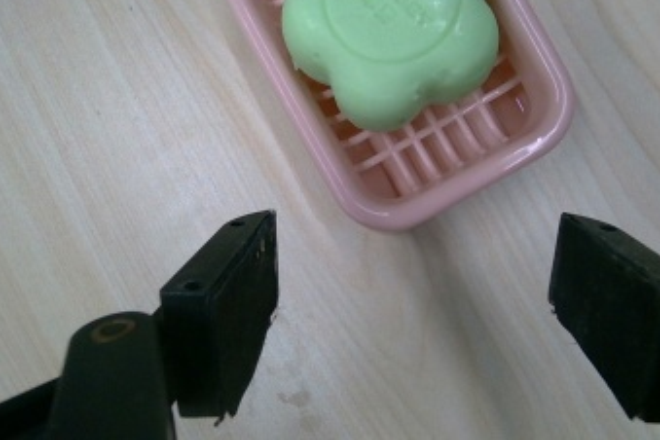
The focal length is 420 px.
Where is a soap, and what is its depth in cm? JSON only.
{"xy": [390, 39], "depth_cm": 11.7}
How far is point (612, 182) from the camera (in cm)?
16.3
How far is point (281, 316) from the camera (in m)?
0.170
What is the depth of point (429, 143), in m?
0.153
